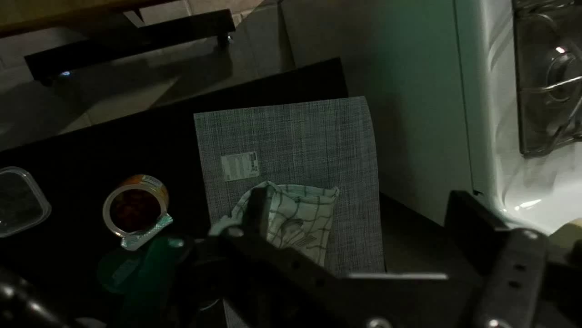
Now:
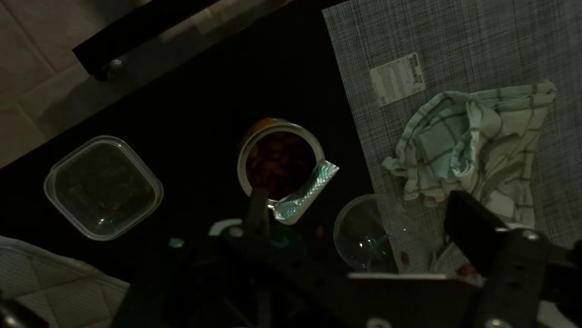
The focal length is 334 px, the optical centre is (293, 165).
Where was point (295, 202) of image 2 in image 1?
[137, 236]
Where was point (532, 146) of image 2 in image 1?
[328, 227]
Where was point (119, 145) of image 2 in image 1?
[24, 175]
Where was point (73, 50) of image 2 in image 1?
[25, 58]
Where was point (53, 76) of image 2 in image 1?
[1, 70]
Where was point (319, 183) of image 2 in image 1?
[156, 227]
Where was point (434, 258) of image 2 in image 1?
hidden
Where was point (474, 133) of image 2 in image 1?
[271, 213]
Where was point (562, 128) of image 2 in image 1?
[353, 218]
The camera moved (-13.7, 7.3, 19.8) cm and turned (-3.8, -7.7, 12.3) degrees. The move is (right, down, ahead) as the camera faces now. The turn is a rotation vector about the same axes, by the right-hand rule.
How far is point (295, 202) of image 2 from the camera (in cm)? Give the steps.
In image 1: (137, 236)
Lens distortion: small
Corrected for the turn = (137, 236) rotated by (3.8, 7.7, -12.3) degrees = (205, 235)
Disparity in x = 205 − 295 = -90 px
Pixels from centre = 205 − 293 = -88 px
Depth = (focal length × move right − pixels from centre × move ahead) ÷ disparity = (334 × (-13.7) − (-88) × 19.8) ÷ (-90) = (-4575.8 − (-1742.4)) ÷ (-90) = -2833.4 ÷ (-90) = 31.5 cm
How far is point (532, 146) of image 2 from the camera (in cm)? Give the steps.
In image 1: (328, 227)
Lens distortion: small
Corrected for the turn = (328, 227) rotated by (3.8, 7.7, -12.3) degrees = (384, 192)
Disparity in x = 384 − 532 = -148 px
Pixels from centre = 384 − 293 = 91 px
Depth = (focal length × move right − pixels from centre × move ahead) ÷ disparity = (334 × (-13.7) − 91 × 19.8) ÷ (-148) = (-4575.8 − 1801.8) ÷ (-148) = -6377.6 ÷ (-148) = 43.1 cm
